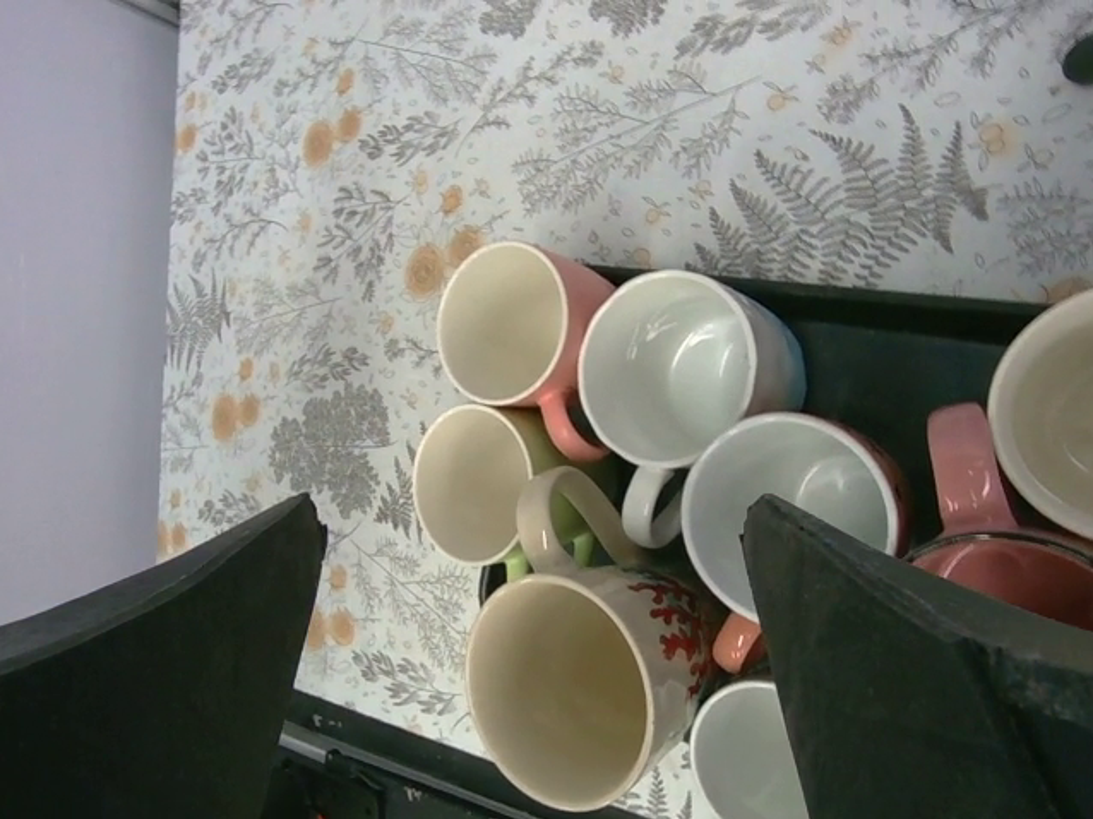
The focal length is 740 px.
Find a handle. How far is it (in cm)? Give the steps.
Pixel: (973, 504)
Edge pixels: (957, 404), (979, 529)
Size in the image = sqrt((979 - 957)^2 + (529 - 404)^2) = 127 px
True size ≈ 4.3 cm
Depth = focal length * true size / size in the image = 740 * 4.3 / 127 = 25.1 cm
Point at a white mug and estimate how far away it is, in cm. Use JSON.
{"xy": [590, 663], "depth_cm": 35.0}
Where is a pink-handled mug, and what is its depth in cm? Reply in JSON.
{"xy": [525, 295], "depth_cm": 41.3}
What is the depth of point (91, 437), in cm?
76.5
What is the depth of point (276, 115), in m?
0.666
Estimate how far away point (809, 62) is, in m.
0.384
